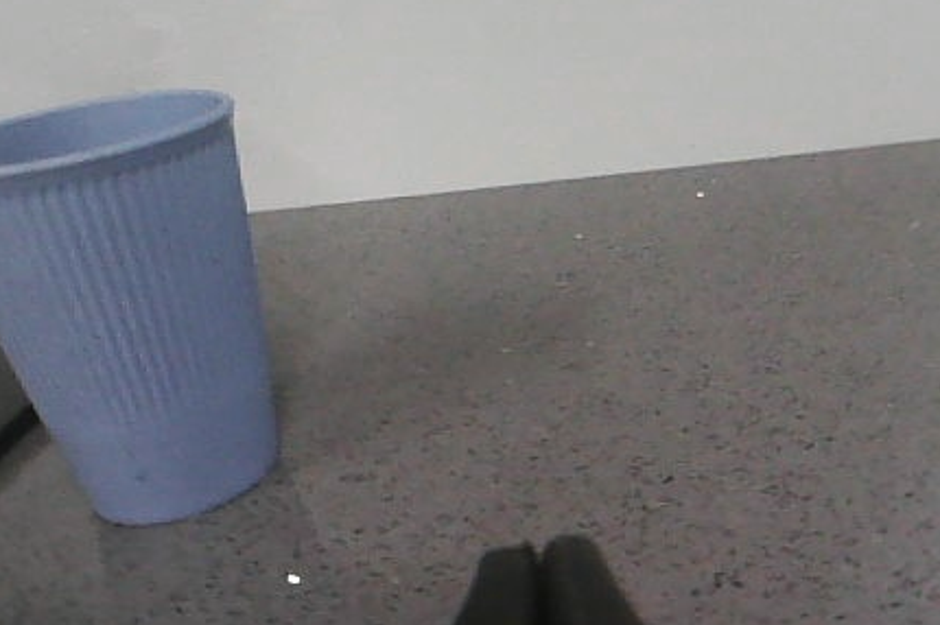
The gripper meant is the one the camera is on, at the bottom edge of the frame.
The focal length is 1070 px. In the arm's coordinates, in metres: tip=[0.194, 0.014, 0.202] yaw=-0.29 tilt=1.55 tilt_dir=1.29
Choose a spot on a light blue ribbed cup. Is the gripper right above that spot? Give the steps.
Light blue ribbed cup: pixel (92, 217)
Spot straight below the gripper: below the picture
Offset right in the picture ≈ -0.106 m
Offset up in the picture ≈ 0.156 m
Picture right, in the arm's axes = (cos(yaw), sin(yaw)) = (cos(-0.29), sin(-0.29)) = (0.958, -0.286)
Picture up, in the arm's axes = (-sin(yaw), cos(yaw)) = (0.286, 0.958)
Move = offset right · picture right + offset up · picture up = -0.106 · (0.958, -0.286) + 0.156 · (0.286, 0.958) = (-0.057, 0.180) m
Goal = tip + move = (0.194, 0.014) + (-0.057, 0.180) = (0.137, 0.194) m
Length of the move = √((-0.057)² + 0.180²) = 0.189 m
Lined up (within 0.02 m)? 0.189 ≥ 0.02, so no
